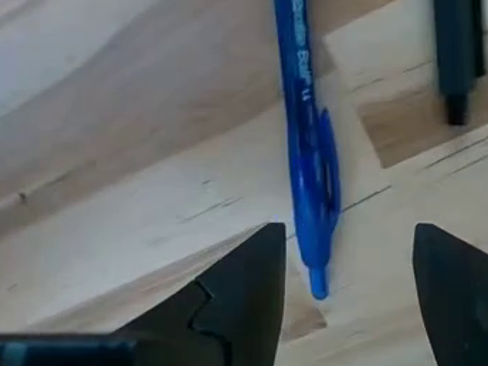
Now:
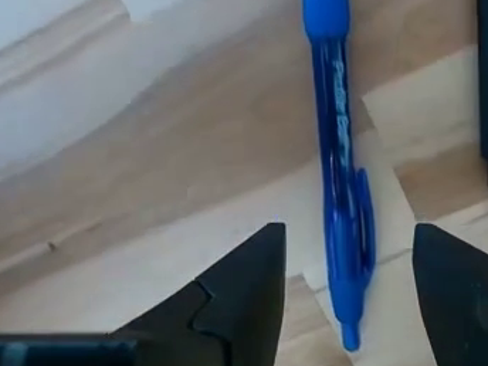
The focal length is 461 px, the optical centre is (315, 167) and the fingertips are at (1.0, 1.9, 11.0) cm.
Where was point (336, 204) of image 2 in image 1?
[300, 148]
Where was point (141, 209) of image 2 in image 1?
[111, 156]
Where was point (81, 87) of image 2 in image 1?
[52, 33]
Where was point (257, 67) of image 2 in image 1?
[222, 7]
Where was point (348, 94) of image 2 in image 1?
[308, 31]
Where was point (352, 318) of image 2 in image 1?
[319, 262]
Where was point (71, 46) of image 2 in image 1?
out of view
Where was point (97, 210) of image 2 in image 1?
[66, 159]
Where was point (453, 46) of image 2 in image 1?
out of view
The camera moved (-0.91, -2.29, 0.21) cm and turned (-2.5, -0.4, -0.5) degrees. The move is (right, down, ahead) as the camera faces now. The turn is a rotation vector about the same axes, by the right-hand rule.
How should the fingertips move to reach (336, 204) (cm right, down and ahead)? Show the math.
Match in image 1: (300, 148)
Lens distortion: small
Corrected for the turn = (300, 148) rotated by (2.5, 0.4, 0.5) degrees = (303, 128)
Parallax in y = 128 - 204 = -76 px
Pixels from centre = 128 - 167 = -39 px
Depth = (focal length * move down - pixels from centre * move ahead) / parallax = (461 * (-2.29) - (-39) * 0.21) / (-76) = (-1055.69 - (-8.19)) / (-76) = -1047.5 / (-76) = 13.8 cm
Right of the camera = (x - centre x) * depth / focal length = (336 - 315) * 13.8 / 461 = 0.6 cm
Down from the camera = (y - centre y) * depth / focal length = (204 - 167) * 13.8 / 461 = 1.1 cm
Offset = (right, down, depth) - fingertips = (0.6, 1.1, 13.8) - (1.0, 1.9, 11.0) = (-0.4, -0.8, 2.8) cm
If I closed now, would that point be between the fingertips? no
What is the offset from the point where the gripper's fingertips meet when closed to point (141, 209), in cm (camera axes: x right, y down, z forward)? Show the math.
Match in image 1: (111, 156)
Lens distortion: small
Corrected for the turn = (111, 156) rotated by (2.5, 0.4, 0.5) degrees = (115, 134)
Parallax in y = 134 - 209 = -75 px
Pixels from centre = 134 - 167 = -33 px
Depth = (focal length * move down - pixels from centre * move ahead) / parallax = (461 * (-2.29) - (-33) * 0.21) / (-75) = (-1055.69 - (-6.93)) / (-75) = -1048.76 / (-75) = 14.0 cm
Right of the camera = (x - centre x) * depth / focal length = (141 - 315) * 14.0 / 461 = -5.3 cm
Down from the camera = (y - centre y) * depth / focal length = (209 - 167) * 14.0 / 461 = 1.3 cm
Offset = (right, down, depth) - fingertips = (-5.3, 1.3, 14.0) - (1.0, 1.9, 11.0) = (-6.3, -0.6, 3.0) cm
If I closed now, would that point be between the fingertips? no
